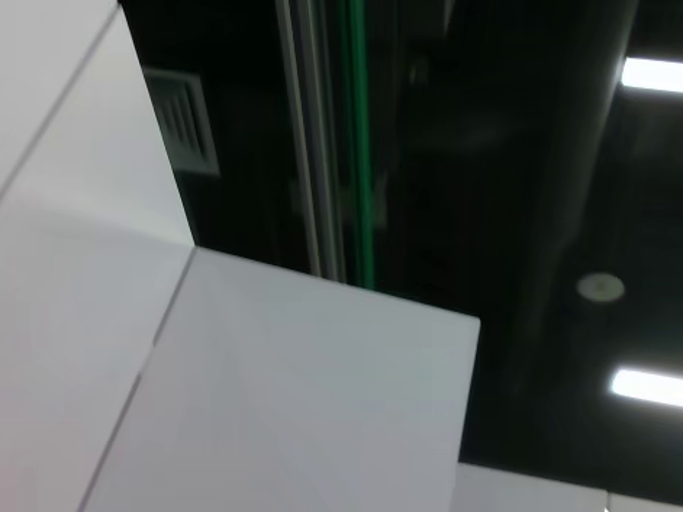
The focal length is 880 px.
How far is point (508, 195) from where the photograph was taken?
319.0cm

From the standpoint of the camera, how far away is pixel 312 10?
232.5 cm

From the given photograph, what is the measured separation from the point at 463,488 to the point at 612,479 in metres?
3.115

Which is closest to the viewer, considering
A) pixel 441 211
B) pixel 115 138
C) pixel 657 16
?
pixel 115 138

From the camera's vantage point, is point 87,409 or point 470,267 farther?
point 470,267

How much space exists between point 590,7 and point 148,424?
6.415 feet

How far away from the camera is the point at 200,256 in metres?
1.111

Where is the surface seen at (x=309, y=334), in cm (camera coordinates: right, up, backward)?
(-3.8, -9.5, -106.7)

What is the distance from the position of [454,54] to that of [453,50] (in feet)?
0.061

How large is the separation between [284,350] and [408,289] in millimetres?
2739

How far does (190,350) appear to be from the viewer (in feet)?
3.409

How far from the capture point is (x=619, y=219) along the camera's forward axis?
10.561ft

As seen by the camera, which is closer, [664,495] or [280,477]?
[280,477]

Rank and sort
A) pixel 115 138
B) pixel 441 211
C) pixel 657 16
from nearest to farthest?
pixel 115 138 → pixel 657 16 → pixel 441 211

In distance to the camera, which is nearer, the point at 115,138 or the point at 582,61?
the point at 115,138

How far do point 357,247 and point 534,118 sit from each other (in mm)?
722

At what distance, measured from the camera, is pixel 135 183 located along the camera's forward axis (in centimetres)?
94.2

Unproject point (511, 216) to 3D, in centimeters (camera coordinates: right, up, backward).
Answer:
(63.2, 14.6, -327.9)

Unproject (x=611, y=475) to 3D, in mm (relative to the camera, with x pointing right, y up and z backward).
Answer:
(1323, -1075, -4374)

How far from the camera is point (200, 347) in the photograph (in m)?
1.043

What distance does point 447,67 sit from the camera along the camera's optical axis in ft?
9.126

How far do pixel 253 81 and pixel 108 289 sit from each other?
74.04 inches

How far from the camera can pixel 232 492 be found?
953mm
